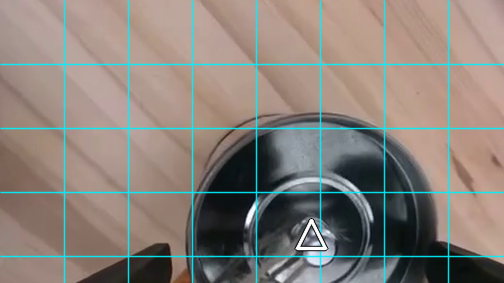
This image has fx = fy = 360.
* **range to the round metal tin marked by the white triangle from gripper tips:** 0.009 m
